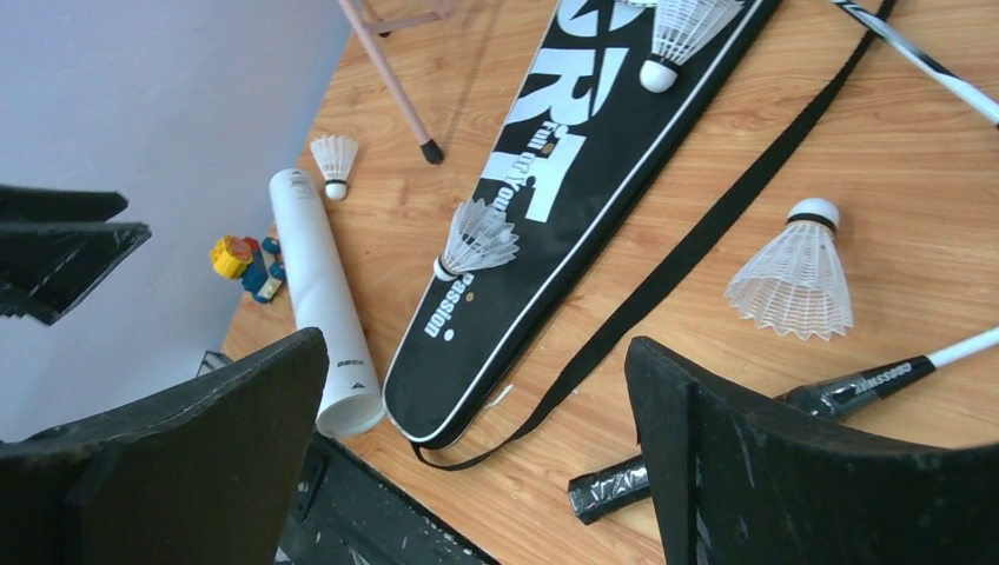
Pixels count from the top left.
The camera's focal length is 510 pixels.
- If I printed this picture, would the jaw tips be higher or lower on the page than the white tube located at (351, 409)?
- higher
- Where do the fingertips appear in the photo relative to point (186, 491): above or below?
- above
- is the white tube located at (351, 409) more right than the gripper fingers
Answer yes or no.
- no
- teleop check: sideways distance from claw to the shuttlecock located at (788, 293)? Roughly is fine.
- right: 160 millimetres
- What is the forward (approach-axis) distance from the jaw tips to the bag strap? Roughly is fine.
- 159 millimetres
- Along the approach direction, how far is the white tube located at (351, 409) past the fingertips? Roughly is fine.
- 127 millimetres
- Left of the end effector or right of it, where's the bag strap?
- right
